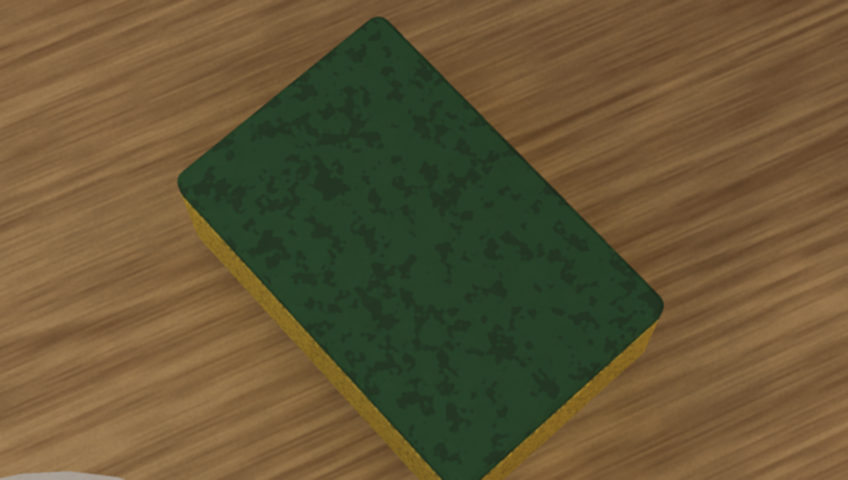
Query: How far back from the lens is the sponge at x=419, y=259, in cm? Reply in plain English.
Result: The image puts the sponge at x=419, y=259 at a depth of 36 centimeters.
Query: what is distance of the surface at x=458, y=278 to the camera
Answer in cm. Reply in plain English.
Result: Looking through the camera, the surface at x=458, y=278 is about 36 centimeters away.
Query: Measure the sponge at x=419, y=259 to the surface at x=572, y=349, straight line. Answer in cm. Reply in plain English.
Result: From the sponge at x=419, y=259 to the surface at x=572, y=349 it is 4 centimeters.
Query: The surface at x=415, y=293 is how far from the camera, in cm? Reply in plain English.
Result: The surface at x=415, y=293 sits 36 centimeters from the camera.
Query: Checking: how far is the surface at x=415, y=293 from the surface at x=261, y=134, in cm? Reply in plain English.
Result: In the real scene, the surface at x=415, y=293 and the surface at x=261, y=134 are separated by 5 centimeters, point to point.
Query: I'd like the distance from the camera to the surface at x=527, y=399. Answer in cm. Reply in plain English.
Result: From the lens, the surface at x=527, y=399 is about 35 centimeters away.
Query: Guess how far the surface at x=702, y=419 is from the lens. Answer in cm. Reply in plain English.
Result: The surface at x=702, y=419 sits 39 centimeters from the camera.
